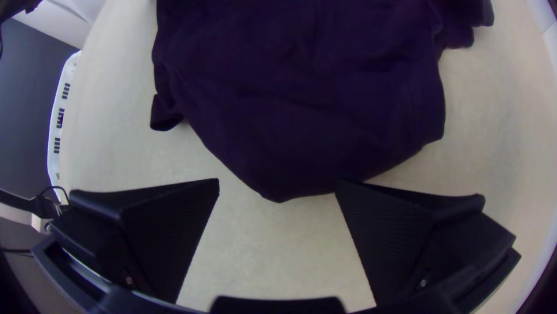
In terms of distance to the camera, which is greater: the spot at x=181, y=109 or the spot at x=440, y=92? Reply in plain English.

The spot at x=181, y=109 is further.

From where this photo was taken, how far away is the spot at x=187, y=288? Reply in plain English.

The depth is 16.2 cm.

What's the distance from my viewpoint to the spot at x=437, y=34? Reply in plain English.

About 11.2 cm from the camera.

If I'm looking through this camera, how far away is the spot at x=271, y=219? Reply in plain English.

Its depth is about 15.0 cm.

